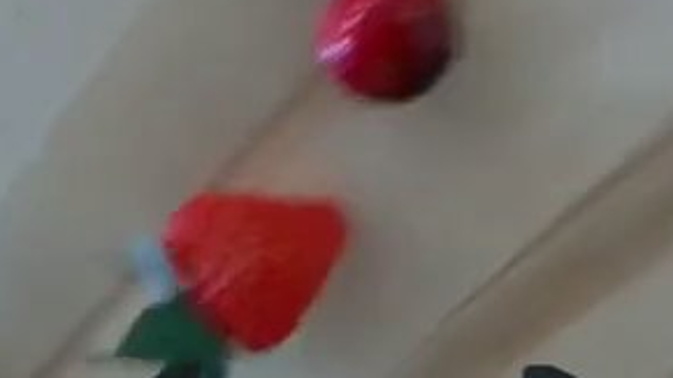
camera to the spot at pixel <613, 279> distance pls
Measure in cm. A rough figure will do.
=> 15
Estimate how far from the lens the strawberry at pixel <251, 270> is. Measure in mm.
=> 127
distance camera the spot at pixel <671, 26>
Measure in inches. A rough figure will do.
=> 5
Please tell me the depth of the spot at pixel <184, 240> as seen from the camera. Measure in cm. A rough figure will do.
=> 13
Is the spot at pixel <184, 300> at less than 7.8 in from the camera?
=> Yes
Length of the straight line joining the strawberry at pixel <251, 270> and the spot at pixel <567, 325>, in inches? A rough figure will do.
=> 3
